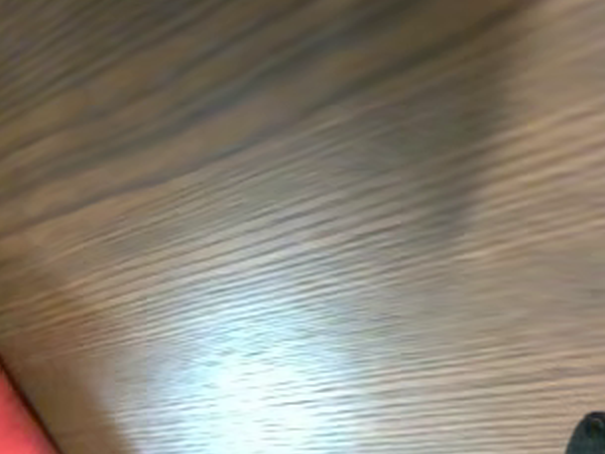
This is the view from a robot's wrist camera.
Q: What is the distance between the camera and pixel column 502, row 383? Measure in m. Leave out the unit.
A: 0.149
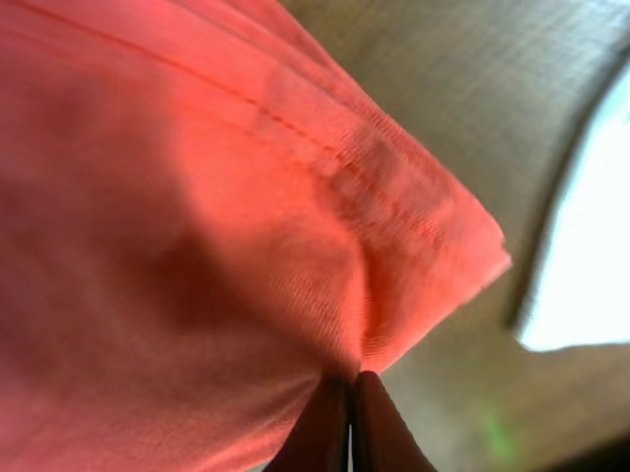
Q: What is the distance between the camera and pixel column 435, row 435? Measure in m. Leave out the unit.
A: 0.177
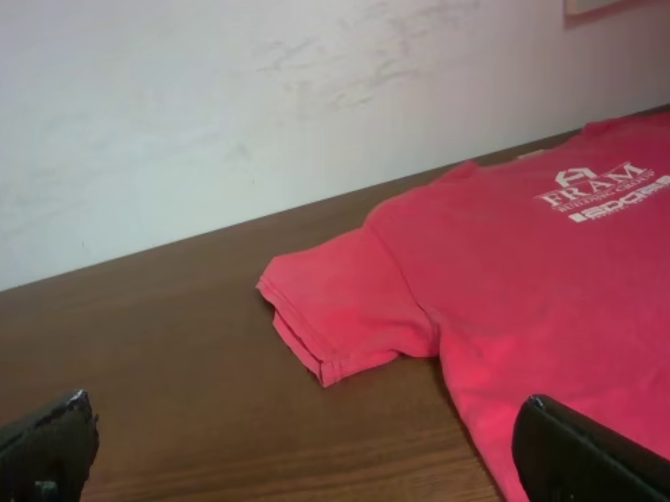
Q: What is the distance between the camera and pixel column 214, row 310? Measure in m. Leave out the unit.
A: 0.457
